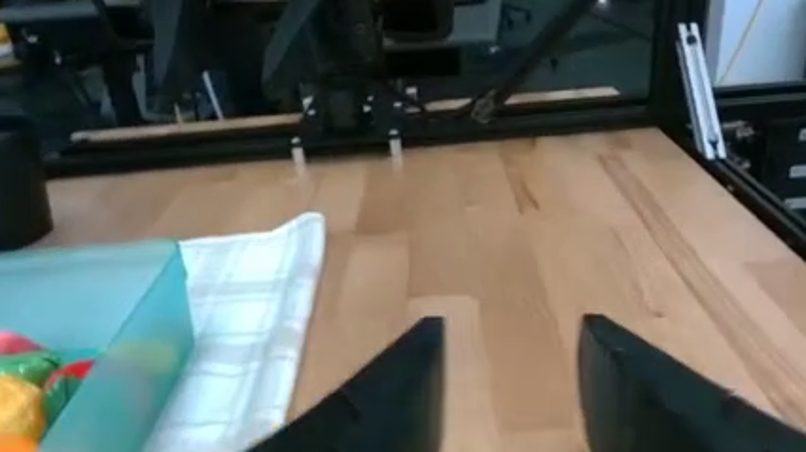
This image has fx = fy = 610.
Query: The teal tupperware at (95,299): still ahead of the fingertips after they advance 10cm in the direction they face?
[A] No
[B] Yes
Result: B
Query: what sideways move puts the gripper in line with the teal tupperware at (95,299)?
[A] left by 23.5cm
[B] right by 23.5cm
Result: A
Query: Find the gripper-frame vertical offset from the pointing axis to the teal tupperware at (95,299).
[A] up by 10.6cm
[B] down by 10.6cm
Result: B
